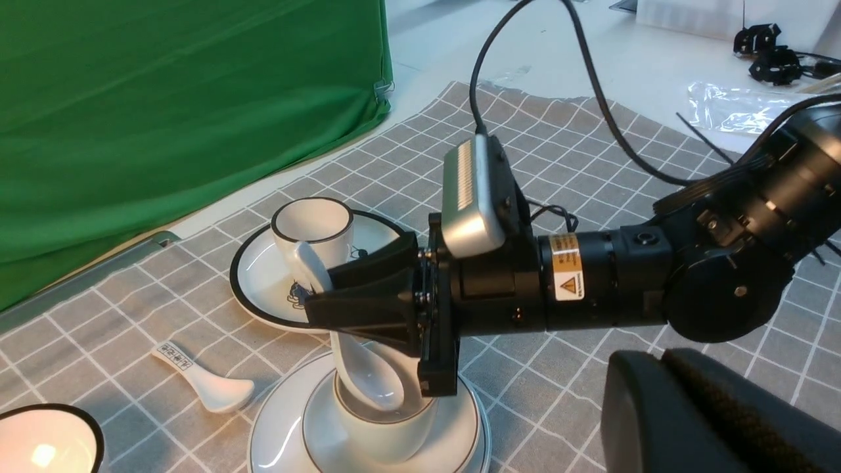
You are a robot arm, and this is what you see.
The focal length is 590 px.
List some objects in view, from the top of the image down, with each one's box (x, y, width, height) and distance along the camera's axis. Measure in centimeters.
- green cloth: [0, 0, 392, 310], 61.3 cm
- clear plastic bag: [479, 65, 53, 23], 104.4 cm
- clear plastic bag: [688, 82, 125, 53], 94.9 cm
- white cup: [271, 197, 82, 72], 58.0 cm
- white saucer: [229, 210, 176, 123], 60.2 cm
- white cup: [333, 344, 105, 120], 39.3 cm
- white saucer: [248, 353, 243, 120], 46.1 cm
- white bowl: [0, 404, 108, 69], 42.4 cm

